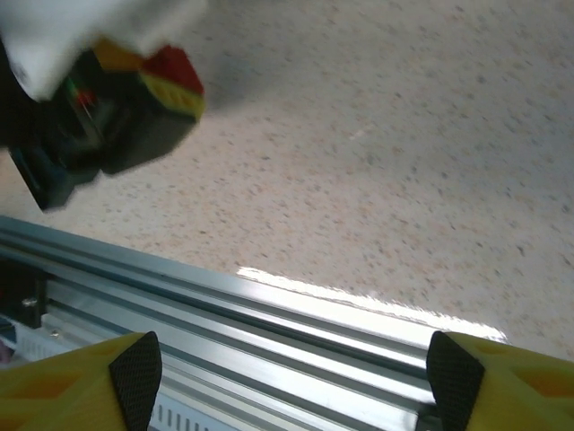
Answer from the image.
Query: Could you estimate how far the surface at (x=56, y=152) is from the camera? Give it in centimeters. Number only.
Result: 14.3
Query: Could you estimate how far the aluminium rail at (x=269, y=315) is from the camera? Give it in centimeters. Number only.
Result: 27.8
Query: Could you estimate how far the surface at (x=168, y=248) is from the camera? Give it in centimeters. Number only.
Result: 31.6
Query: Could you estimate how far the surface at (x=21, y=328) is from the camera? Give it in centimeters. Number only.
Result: 43.6
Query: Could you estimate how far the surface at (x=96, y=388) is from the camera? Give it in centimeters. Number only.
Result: 6.5
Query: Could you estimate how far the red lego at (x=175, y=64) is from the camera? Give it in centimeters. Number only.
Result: 20.1
